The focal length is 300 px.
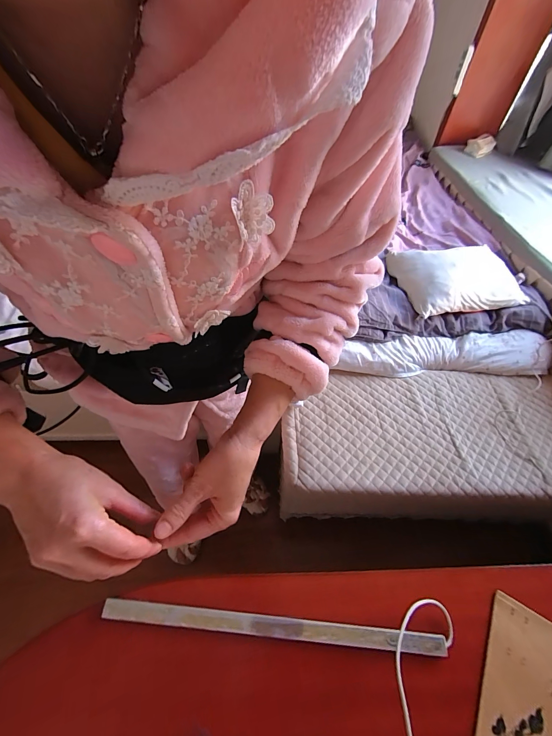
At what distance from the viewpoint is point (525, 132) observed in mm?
1450

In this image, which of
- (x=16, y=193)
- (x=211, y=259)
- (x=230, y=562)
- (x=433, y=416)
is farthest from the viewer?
(x=230, y=562)

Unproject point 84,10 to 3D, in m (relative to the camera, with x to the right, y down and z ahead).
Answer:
(-0.081, -0.151, 0.125)

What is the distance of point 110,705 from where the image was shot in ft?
1.01

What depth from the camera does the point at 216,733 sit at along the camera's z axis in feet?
0.99

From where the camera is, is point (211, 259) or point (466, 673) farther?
point (466, 673)

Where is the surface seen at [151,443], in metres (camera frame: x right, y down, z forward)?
(-0.254, 0.156, 0.607)

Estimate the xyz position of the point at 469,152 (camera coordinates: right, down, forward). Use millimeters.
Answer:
(1009, -1123, 1547)

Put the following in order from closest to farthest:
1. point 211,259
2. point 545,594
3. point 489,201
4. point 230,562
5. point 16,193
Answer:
point 16,193
point 211,259
point 545,594
point 230,562
point 489,201

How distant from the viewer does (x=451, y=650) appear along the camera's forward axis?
0.33 meters

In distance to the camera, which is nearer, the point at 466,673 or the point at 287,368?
the point at 287,368

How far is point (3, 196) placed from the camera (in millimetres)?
116

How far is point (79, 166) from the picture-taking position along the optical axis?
0.484 feet

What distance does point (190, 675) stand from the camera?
0.33m

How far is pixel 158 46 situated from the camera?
0.372 ft

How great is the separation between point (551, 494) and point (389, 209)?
0.85m

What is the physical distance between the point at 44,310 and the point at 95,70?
144mm

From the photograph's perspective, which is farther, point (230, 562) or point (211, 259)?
point (230, 562)

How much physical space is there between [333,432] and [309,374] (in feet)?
1.74

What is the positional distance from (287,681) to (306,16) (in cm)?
50.8

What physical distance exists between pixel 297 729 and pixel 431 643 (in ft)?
0.55

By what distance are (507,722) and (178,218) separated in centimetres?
55.1

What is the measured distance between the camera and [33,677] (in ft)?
1.01
